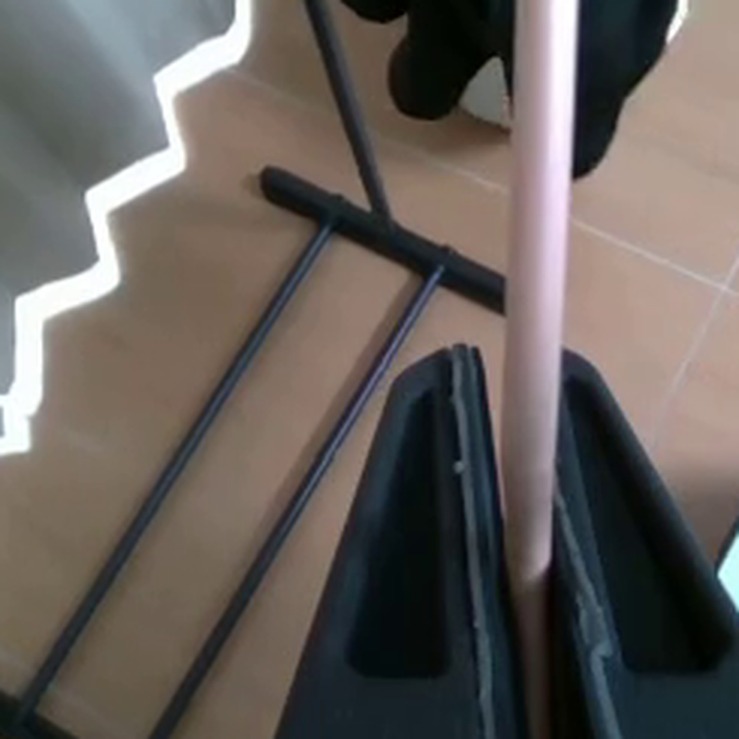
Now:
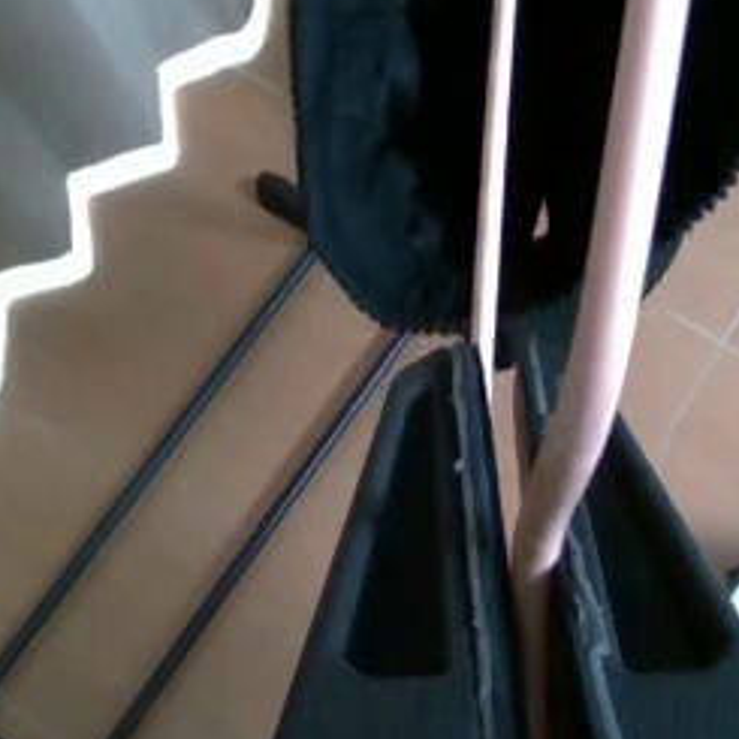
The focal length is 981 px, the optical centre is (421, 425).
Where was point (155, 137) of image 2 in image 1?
[162, 144]
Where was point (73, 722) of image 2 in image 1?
[128, 707]
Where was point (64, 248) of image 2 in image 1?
[91, 262]
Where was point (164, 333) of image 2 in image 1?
[184, 330]
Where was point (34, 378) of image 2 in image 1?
[71, 391]
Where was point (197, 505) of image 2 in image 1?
[230, 490]
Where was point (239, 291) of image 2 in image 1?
[253, 283]
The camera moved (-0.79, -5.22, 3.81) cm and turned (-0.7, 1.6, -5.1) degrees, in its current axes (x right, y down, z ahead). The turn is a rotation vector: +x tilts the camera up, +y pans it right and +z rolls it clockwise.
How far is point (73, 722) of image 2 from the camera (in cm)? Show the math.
Same point in image 1: (128, 707)
Lens distortion: small
With the camera's turn undone = (128, 707) rotated by (0.7, -1.6, 5.1) degrees = (75, 668)
Disparity in y = 668 − 722 = -54 px
Pixels from centre = 668 − 425 = 243 px
Depth = (focal length × move down − pixels from centre × move ahead) ÷ disparity = (981 × (-5.22) − 243 × 3.81) ÷ (-54) = (-5120.82 − 925.83) ÷ (-54) = -6046.65 ÷ (-54) = 112.0 cm
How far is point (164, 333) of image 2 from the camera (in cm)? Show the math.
Same point in image 1: (184, 330)
Lens distortion: small
With the camera's turn undone = (184, 330) rotated by (0.7, -1.6, 5.1) degrees = (165, 295)
Disparity in y = 295 − 333 = -38 px
Pixels from centre = 295 − 425 = -130 px
Depth = (focal length × move down − pixels from centre × move ahead) ÷ disparity = (981 × (-5.22) − (-130) × 3.81) ÷ (-38) = (-5120.82 − (-495.3)) ÷ (-38) = -4625.52 ÷ (-38) = 121.7 cm
